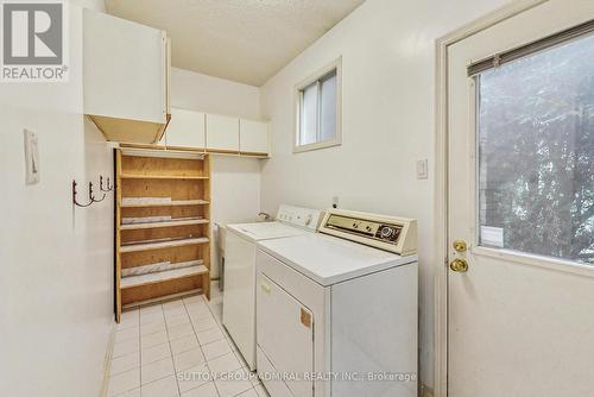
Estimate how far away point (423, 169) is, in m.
1.522
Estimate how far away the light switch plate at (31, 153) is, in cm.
64.0
